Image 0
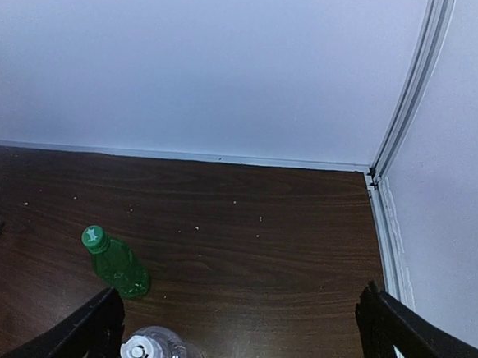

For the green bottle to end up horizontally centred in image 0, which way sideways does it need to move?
Right.
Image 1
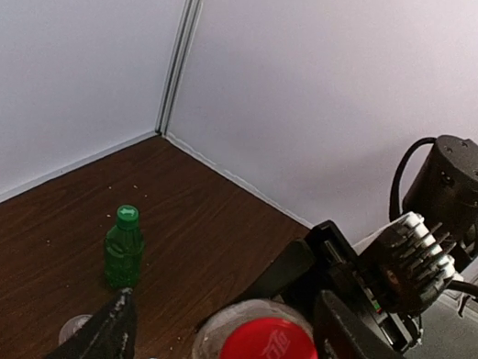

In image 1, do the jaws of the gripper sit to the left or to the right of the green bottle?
Right.
